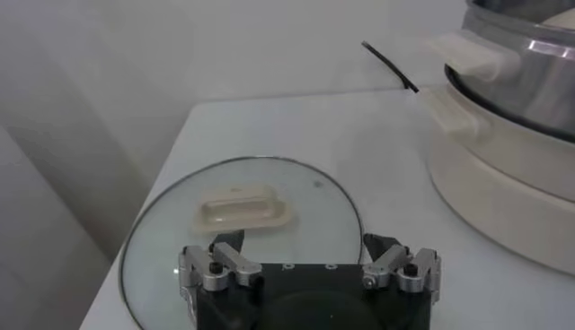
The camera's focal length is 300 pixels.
depth of the surface at (179,148)	49.8 cm
direct distance the surface at (446,45)–the surface at (49,112)	72.1 cm
the surface at (49,112) distance from lens	60.4 cm
camera range to the surface at (446,45)	26.7 cm
closer to viewer the surface at (317,202) vs the surface at (132,75)	the surface at (317,202)
the surface at (284,125) z-depth	52.5 cm
viewer distance to the surface at (366,222)	35.4 cm
